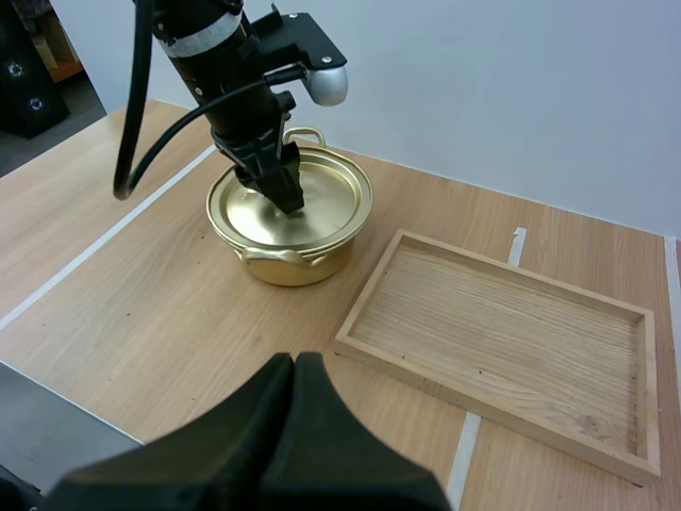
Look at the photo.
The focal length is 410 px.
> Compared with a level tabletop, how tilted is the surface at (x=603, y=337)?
0 deg.
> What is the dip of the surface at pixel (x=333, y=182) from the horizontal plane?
13 deg.
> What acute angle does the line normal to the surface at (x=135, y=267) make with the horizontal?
90 deg.
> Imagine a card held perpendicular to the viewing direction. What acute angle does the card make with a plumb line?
48 deg.
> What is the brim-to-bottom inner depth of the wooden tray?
1.6 centimetres.
